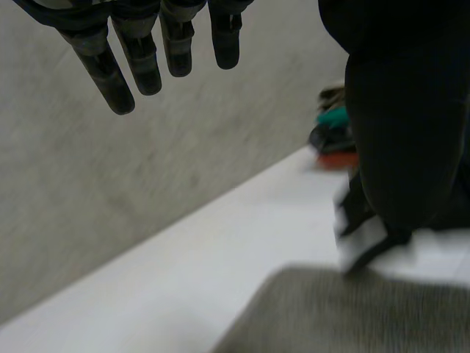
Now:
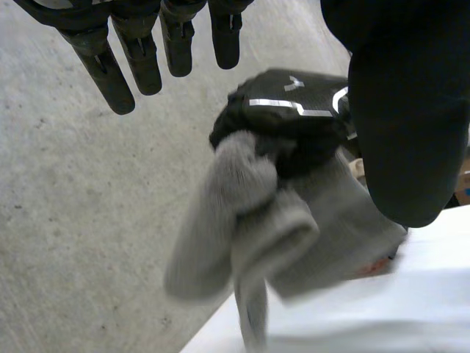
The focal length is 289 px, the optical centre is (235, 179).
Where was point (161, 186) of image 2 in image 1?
[205, 56]
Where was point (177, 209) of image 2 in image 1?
[217, 82]
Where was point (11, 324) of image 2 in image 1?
[66, 143]
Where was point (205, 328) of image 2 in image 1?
[227, 195]
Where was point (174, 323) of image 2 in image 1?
[200, 183]
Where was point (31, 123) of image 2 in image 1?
out of view
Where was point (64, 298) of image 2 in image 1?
[108, 135]
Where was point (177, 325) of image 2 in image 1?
[202, 186]
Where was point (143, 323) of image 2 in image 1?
[173, 176]
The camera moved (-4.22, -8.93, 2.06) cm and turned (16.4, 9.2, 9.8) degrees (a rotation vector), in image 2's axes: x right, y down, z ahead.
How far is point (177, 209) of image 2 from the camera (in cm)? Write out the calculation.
In image 1: (217, 82)
Lens distortion: small
With the camera's turn undone = (217, 82) rotated by (-16.4, -9.2, -9.8) degrees = (163, 175)
Disparity in y = 175 - 209 = -34 px
Pixels from centre = 175 - 179 = -4 px
Depth = (focal length * move down - pixels from centre * move ahead) / disparity = (289 * (-8.93) - (-4) * 2.06) / (-34) = (-2580.77 - (-8.24)) / (-34) = -2572.53 / (-34) = 75.7 cm
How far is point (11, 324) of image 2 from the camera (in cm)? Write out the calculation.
In image 1: (66, 143)
Lens distortion: small
With the camera's turn undone = (66, 143) rotated by (-16.4, -9.2, -9.8) degrees = (-5, 265)
Disparity in y = 265 - 324 = -59 px
Pixels from centre = 265 - 179 = 86 px
Depth = (focal length * move down - pixels from centre * move ahead) / disparity = (289 * (-8.93) - 86 * 2.06) / (-59) = (-2580.77 - 177.16) / (-59) = -2757.93 / (-59) = 46.7 cm
